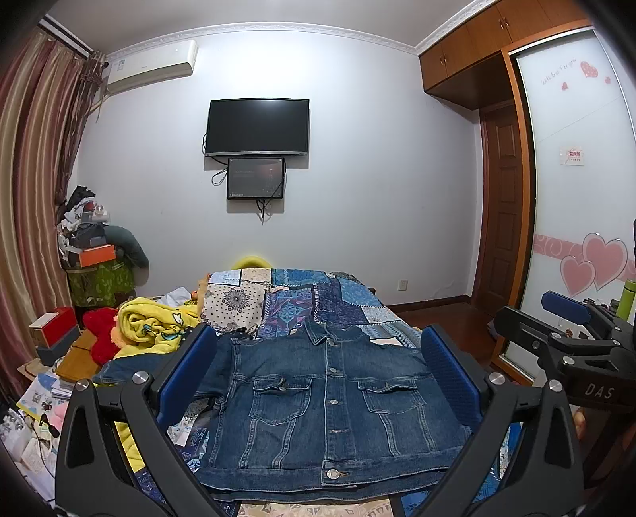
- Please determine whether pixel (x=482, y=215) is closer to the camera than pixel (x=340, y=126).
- No.
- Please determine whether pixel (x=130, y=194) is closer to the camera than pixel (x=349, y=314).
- No.
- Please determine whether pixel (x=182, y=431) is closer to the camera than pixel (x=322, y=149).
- Yes.
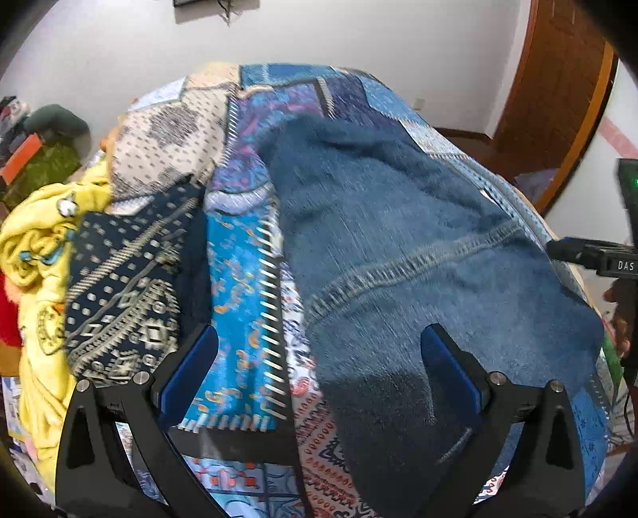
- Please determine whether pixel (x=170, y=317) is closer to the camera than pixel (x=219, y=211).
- Yes.
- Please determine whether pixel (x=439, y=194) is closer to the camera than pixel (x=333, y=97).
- Yes.
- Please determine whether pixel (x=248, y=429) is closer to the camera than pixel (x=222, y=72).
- Yes.
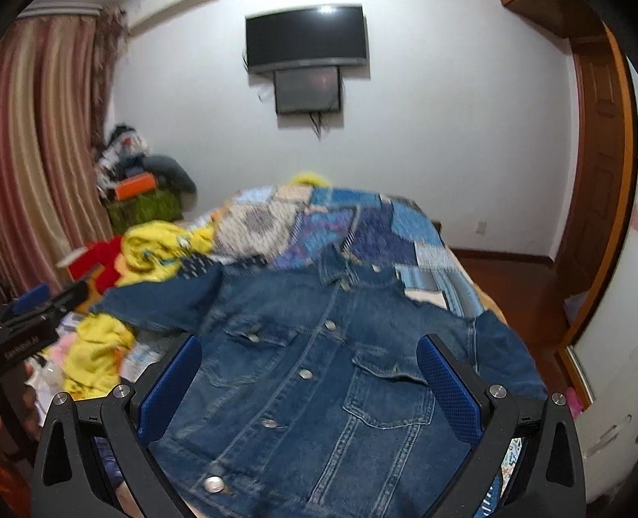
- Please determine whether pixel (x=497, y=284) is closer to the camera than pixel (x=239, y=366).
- No.
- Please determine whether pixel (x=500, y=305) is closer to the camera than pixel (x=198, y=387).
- No.
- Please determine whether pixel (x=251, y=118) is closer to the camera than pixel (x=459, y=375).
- No.
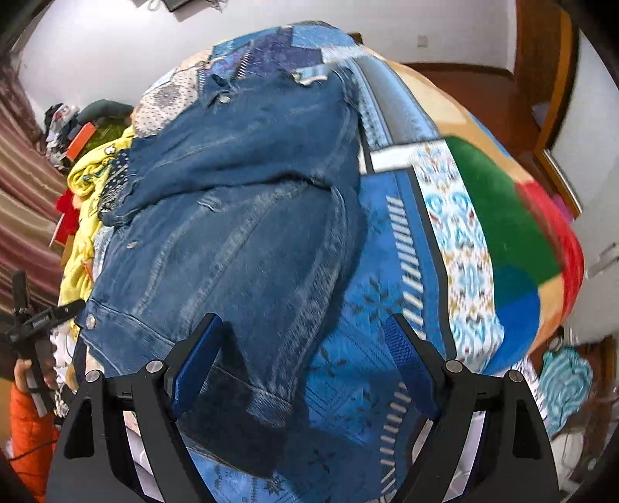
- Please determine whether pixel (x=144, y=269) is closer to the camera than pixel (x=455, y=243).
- No.
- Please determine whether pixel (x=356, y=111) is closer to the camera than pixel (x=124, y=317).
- No.
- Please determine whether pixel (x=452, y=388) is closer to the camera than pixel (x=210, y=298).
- Yes.
